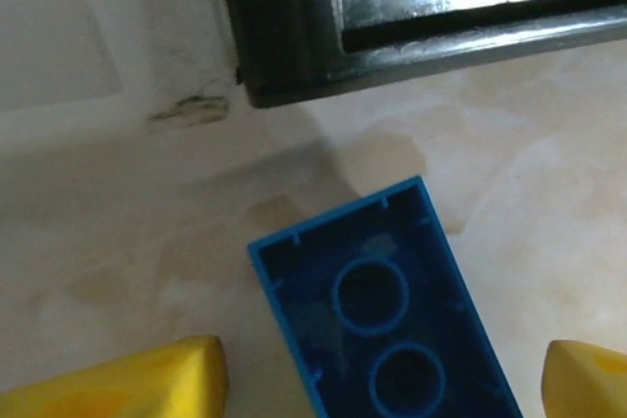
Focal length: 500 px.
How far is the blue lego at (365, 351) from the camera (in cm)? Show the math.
Real span ≈ 3.0 cm
Opposite edges: (302, 378), (473, 306)
Span in the image = √((473 - 302)² + (378 - 306)²) = 186 px
Depth = focal length · real span / span in the image = 500 · 3.0 / 186 = 8.1 cm
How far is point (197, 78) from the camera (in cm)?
7.1
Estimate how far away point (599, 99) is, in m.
0.12
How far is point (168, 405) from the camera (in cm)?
7.0
